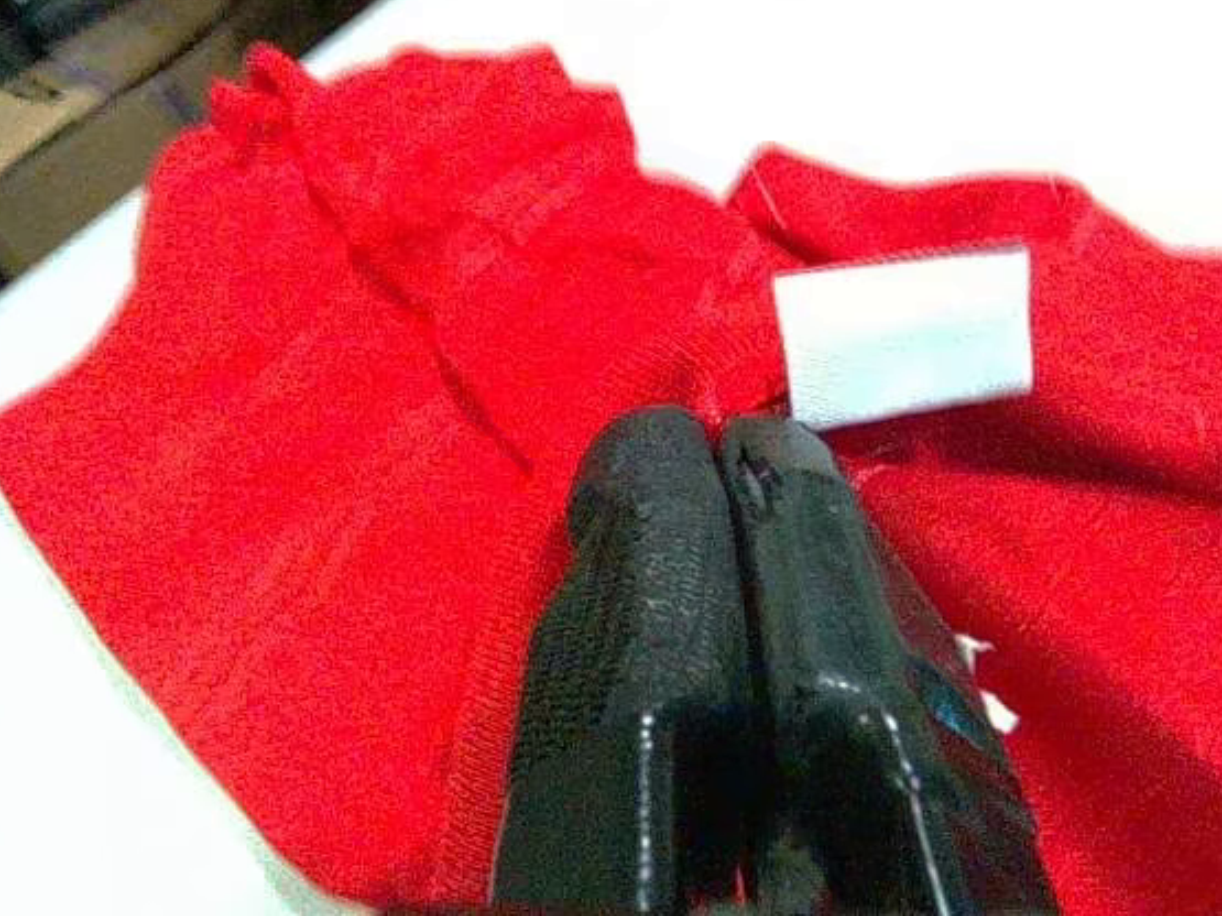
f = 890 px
is the white label thinner than 4 centimetres across
a: Yes
b: No
Answer: a
How long is the white label, as best you can tell?
a: 0.9 centimetres
b: 1.6 centimetres
c: 2.9 centimetres
d: 5.1 centimetres
Answer: c
